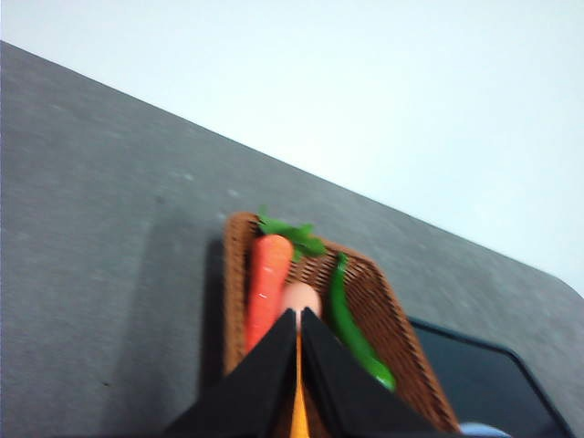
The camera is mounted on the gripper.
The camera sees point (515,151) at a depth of 0.855 m.
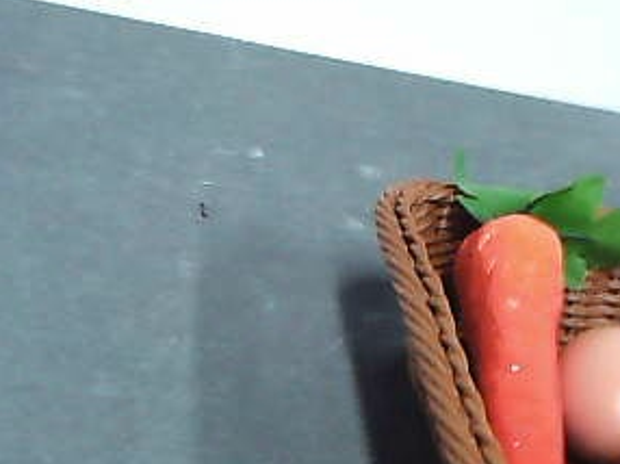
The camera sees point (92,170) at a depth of 0.488 m.
